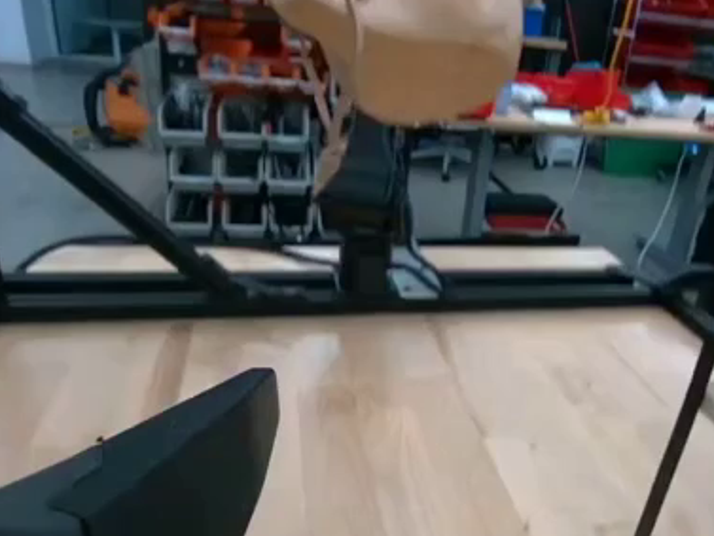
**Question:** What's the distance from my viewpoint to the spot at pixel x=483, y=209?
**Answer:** 2.72 m.

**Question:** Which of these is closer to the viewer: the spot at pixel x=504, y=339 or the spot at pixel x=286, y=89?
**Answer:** The spot at pixel x=504, y=339.

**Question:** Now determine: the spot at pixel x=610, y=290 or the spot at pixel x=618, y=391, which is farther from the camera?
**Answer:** The spot at pixel x=610, y=290.

